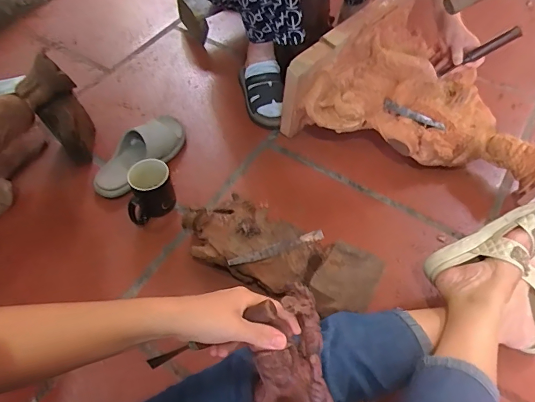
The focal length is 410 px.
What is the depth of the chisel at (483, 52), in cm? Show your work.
Edge pixels: (437, 75), (521, 29)
Real size parallel to the image plane ~ 20.2 cm
Apparent size = sqrt((521 - 437)**2 + (75 - 29)**2) = 96 px
Distance = focal length * real size / apparent size = 410 * 20.2 / 96 = 86.3 cm
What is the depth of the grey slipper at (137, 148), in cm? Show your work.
Edge pixels: (93, 187), (180, 122)
Real size parallel to the image plane ~ 24.6 cm
Apparent size = sqrt((180 - 93)**2 + (187 - 122)**2) = 109 px
Distance = focal length * real size / apparent size = 410 * 24.6 / 109 = 92.5 cm
